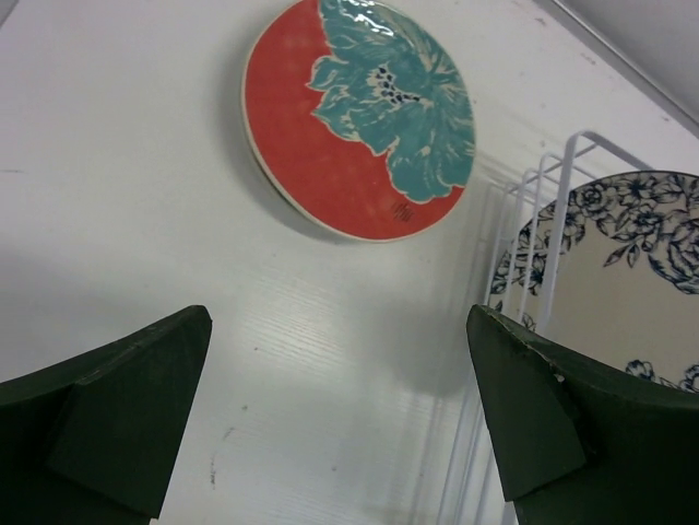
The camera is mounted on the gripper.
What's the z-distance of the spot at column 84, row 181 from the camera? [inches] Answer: 12.0 inches
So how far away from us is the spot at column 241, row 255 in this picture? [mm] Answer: 341 millimeters
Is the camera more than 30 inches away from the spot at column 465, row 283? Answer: No
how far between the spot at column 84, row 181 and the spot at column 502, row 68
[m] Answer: 0.421 meters
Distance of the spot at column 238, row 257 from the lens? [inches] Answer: 13.4 inches
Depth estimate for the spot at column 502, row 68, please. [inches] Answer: 18.2 inches
